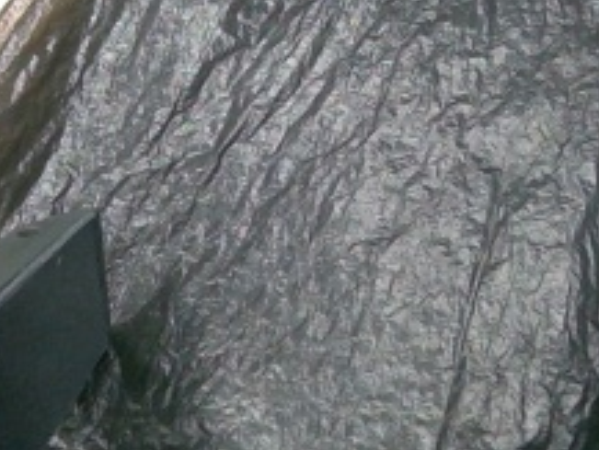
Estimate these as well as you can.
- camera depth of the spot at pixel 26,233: 8.0 centimeters
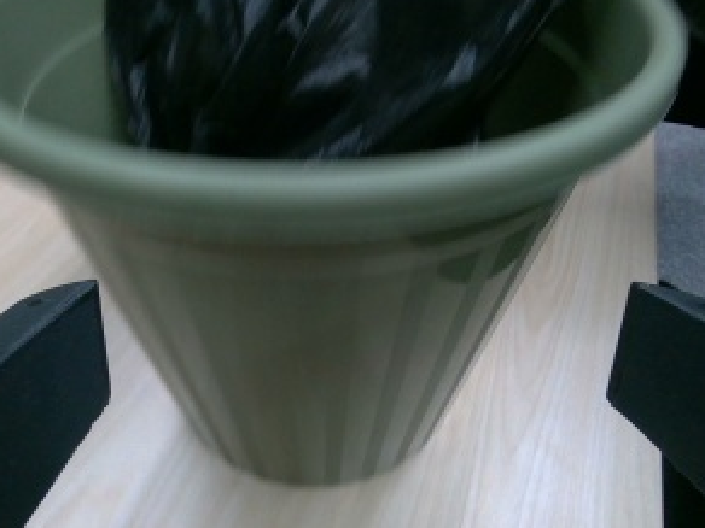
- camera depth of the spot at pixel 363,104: 18.1 centimeters
